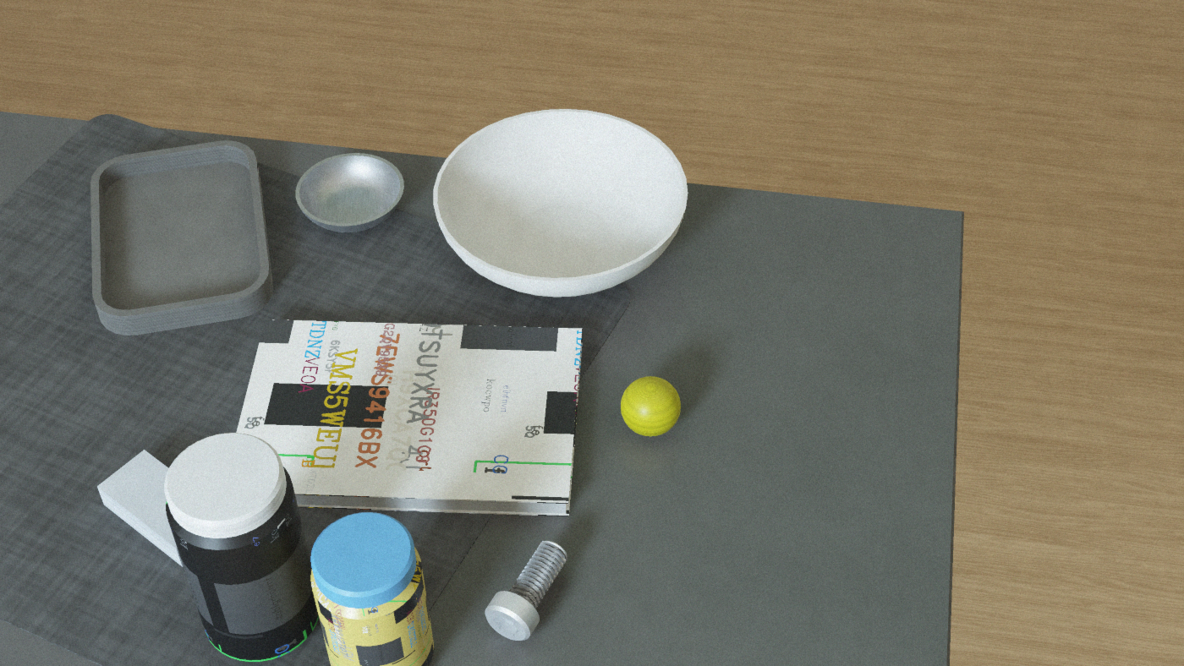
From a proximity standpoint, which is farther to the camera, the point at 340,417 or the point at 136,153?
the point at 136,153

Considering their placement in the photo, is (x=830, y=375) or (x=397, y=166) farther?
(x=397, y=166)

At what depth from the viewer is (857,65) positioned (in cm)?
240.3

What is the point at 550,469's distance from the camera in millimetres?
1080

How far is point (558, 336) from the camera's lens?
1159 mm

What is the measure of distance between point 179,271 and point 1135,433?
3.869 feet

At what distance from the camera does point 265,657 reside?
3.259ft

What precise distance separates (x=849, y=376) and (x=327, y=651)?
405 mm

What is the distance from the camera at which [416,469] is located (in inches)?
42.57

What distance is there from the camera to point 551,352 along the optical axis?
1149mm

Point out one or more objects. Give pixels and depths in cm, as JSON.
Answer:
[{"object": "book", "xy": [419, 414], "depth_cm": 111.3}, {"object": "ball", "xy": [650, 406], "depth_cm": 108.9}]

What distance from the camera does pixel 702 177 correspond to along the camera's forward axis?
224.5 centimetres

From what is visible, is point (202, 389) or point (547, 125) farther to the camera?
point (547, 125)

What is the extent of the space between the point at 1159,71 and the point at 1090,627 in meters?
0.968

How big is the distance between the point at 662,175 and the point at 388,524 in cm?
41.2

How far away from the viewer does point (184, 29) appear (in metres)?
2.485

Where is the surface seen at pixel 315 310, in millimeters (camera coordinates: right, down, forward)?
(-198, -16, 1199)

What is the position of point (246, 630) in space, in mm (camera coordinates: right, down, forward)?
(-200, 172, 970)
